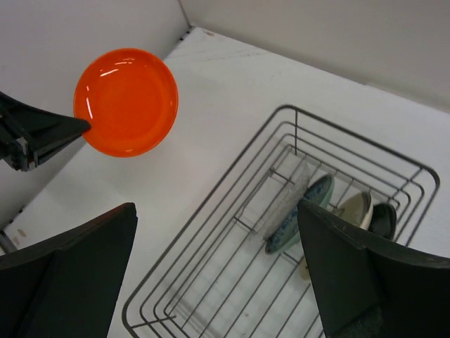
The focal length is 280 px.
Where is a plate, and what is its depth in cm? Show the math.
Location: (125, 95)
Opposite edges: (125, 48), (125, 156)
Span in pixels = 156 - 48 = 108 px
Actual span ≈ 15.1 cm
Depth = focal length × actual span / span in pixels = 280 × 15.1 / 108 = 39.1 cm
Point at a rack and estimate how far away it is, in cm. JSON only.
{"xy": [214, 285], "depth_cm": 46.7}
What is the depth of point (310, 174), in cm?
51.3
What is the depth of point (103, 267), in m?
0.11
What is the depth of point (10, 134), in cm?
31.4
